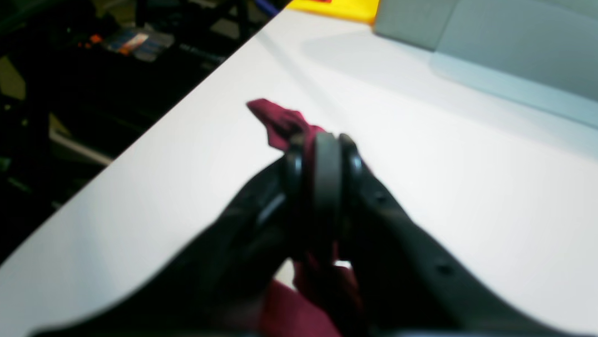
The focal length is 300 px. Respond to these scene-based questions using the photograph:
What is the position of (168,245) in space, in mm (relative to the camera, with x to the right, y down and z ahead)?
(-114, 67, 270)

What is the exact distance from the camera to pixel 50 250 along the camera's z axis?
26.6cm

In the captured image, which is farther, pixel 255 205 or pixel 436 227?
pixel 436 227

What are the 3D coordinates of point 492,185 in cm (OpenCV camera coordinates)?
(20.8, 1.9, 31.4)

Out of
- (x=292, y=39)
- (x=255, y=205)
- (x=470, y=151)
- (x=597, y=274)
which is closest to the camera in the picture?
(x=255, y=205)

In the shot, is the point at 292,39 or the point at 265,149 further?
the point at 292,39

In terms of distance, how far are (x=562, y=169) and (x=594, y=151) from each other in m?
0.066

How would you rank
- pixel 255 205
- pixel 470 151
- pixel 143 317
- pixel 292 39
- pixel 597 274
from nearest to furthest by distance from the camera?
pixel 143 317 → pixel 255 205 → pixel 597 274 → pixel 470 151 → pixel 292 39

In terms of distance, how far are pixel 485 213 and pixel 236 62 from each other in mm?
366

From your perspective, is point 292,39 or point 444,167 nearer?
point 444,167

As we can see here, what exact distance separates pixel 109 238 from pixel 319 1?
1.584 feet

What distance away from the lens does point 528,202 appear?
302mm

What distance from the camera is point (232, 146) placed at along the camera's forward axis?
340 mm

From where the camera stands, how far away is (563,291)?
0.809 ft

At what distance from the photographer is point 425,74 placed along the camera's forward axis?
1.414 ft

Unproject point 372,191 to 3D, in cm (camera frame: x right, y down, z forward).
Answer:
(2.2, 0.7, 9.0)

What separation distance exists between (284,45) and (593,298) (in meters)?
0.463

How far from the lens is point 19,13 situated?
12.08 inches

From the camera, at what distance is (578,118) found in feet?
1.246

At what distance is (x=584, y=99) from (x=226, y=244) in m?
0.544

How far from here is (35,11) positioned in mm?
314

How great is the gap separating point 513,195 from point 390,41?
30.2cm

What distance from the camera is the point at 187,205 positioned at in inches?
11.60
